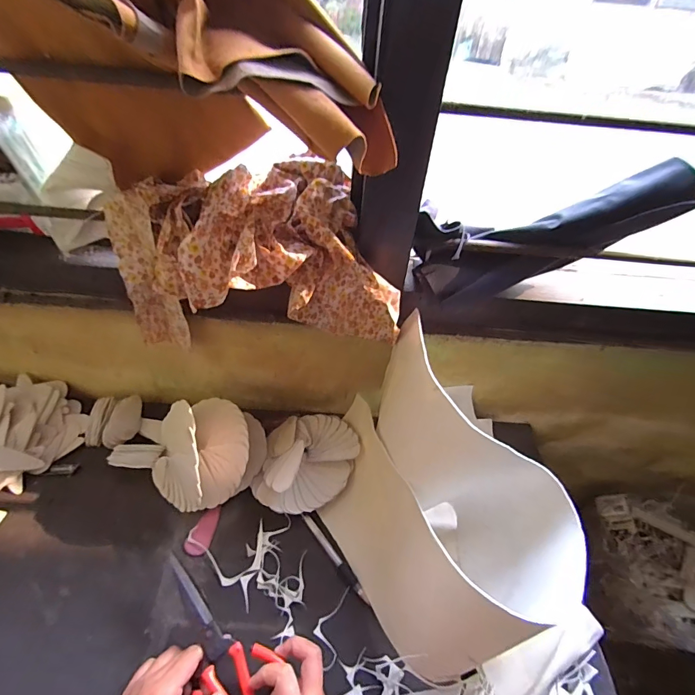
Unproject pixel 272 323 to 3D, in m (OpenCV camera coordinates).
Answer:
(-0.098, -0.031, 0.516)

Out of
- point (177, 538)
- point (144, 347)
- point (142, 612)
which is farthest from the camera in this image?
point (144, 347)

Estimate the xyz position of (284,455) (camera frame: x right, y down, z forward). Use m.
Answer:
(-0.083, 0.144, 0.527)

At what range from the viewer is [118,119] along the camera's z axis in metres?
0.40

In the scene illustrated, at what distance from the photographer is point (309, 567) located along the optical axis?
1.572 ft

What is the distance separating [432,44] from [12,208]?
479 mm

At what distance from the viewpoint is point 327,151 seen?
1.075 ft

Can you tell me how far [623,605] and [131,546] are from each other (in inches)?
31.87

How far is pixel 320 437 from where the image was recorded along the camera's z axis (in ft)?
1.81

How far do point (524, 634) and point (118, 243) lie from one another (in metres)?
0.57

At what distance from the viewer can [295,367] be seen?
1.847 ft

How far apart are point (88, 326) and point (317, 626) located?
0.47 m

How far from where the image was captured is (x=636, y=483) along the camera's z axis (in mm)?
765

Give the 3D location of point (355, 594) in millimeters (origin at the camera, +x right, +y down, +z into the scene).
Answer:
(9, 288, 461)

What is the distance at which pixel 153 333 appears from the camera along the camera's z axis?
0.51 meters

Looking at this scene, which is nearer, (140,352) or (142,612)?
(142,612)

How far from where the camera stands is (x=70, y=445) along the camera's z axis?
57.1cm

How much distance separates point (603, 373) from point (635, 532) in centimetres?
38.6

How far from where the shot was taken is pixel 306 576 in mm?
474

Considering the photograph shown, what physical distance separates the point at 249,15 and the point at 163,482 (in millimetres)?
517

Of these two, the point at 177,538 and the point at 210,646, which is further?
the point at 177,538

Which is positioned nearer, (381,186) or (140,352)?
(381,186)

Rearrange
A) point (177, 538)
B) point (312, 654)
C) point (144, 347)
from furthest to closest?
point (144, 347) > point (177, 538) > point (312, 654)
